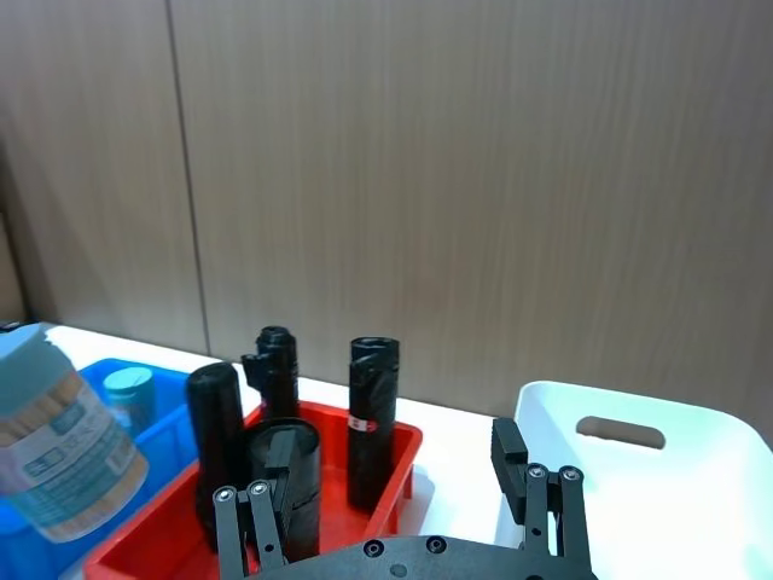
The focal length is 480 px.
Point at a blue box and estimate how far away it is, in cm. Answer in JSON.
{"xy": [30, 556], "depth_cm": 35.8}
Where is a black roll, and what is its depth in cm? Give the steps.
Position in the image: (375, 367)
Edges: (366, 509), (376, 337)
Size in the image = sqrt((376 - 366)**2 + (509 - 337)**2) = 172 px
Actual size ~ 16.3 cm
Distance = focal length * actual size / size in the image = 480 * 16.3 / 172 = 45.5 cm
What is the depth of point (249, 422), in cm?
47.1
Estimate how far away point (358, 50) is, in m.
0.54
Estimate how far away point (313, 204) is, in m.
0.62
